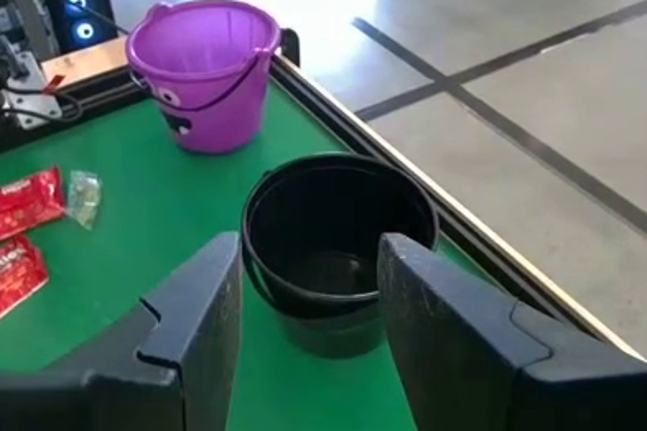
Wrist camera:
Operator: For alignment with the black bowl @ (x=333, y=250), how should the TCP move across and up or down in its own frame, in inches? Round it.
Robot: To line the gripper up with the black bowl @ (x=333, y=250) in its own frame, it should move 2 inches right and 8 inches down.
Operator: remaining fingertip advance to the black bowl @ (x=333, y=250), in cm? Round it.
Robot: Along the tool axis, the black bowl @ (x=333, y=250) sits beyond the tool tip by 36 centimetres.
